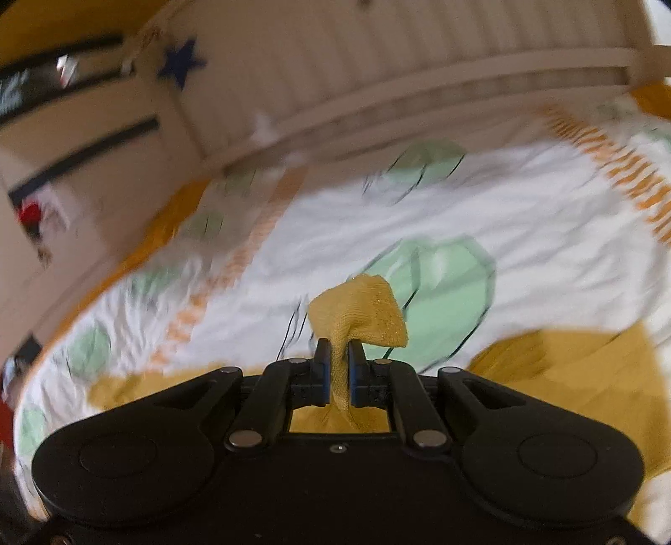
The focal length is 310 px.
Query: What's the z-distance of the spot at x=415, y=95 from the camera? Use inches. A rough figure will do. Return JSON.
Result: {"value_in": 34}
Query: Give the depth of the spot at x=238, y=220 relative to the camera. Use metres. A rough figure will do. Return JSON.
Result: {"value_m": 0.84}
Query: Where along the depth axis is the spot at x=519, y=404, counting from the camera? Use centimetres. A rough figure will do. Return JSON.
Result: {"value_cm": 7}
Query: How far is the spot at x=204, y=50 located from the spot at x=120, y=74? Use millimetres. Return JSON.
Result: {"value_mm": 355}
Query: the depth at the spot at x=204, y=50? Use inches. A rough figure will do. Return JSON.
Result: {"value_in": 35}
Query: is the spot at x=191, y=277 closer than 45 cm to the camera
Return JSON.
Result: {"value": false}
